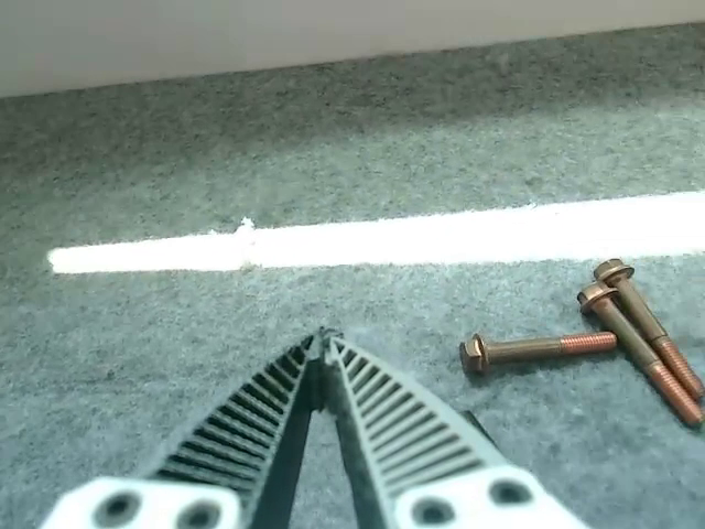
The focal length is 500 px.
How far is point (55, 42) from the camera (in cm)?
42.1
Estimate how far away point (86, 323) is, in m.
0.28
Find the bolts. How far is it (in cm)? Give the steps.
Pixel: (534, 348)
Endpoints: (461, 354), (609, 351)
Size in pixels = √((609 - 461)² + (354 - 351)²) = 148 px
Physical size ≈ 7.4 cm
Depth = focal length · physical size / size in pixels = 500 · 7.4 / 148 = 25.0 cm
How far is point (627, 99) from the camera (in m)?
0.36
